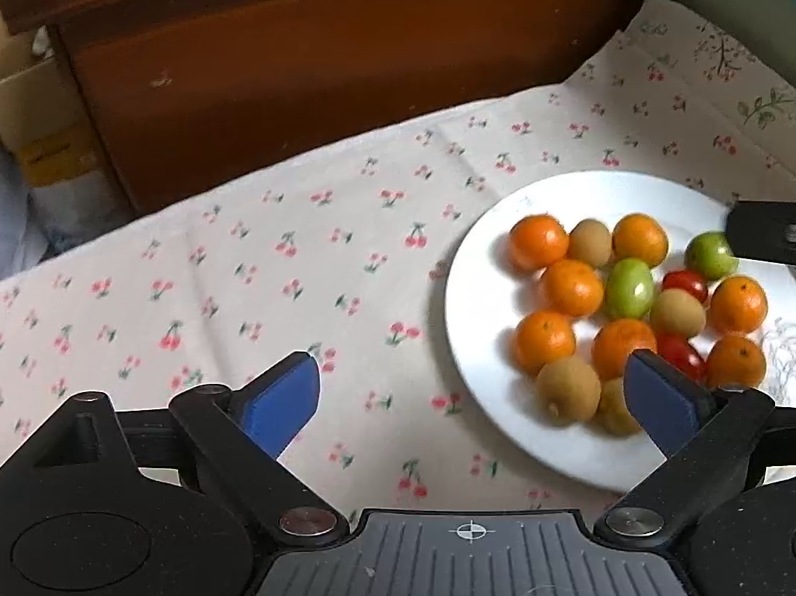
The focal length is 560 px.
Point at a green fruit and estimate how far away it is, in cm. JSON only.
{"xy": [631, 283], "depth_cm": 27.5}
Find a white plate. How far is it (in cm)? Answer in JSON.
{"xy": [490, 300], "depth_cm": 28.6}
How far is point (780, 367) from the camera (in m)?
0.258
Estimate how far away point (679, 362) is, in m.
0.252
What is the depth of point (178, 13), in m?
0.301
